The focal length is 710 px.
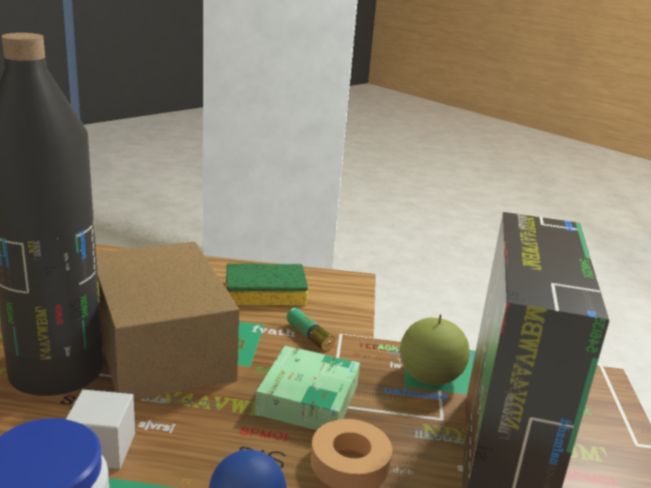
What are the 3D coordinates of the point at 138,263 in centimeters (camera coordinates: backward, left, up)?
(-70.8, 19.0, -2.0)

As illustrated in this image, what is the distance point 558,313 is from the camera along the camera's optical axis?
17.77 inches

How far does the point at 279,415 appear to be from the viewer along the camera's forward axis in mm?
625

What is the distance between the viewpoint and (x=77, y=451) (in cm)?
40.9

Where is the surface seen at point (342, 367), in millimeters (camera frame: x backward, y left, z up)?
(-666, -16, -116)

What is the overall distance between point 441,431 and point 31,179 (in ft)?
1.339

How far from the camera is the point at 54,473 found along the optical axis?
0.391m

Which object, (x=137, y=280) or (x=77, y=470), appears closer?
(x=77, y=470)

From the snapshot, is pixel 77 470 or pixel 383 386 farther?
pixel 383 386

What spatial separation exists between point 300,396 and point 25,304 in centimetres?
24.9

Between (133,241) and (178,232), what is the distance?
165mm

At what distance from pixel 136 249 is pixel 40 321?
0.158 m

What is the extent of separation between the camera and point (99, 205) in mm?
2603

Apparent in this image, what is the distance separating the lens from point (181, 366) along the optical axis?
2.109ft

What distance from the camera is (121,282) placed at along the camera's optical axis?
0.671 metres

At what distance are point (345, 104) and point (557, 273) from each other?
4.736ft

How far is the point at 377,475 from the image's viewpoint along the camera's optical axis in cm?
55.9

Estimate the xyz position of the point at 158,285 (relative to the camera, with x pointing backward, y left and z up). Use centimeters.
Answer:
(-67.2, 16.0, -3.9)

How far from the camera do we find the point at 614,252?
257.1 cm

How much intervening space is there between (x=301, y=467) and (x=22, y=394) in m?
0.265
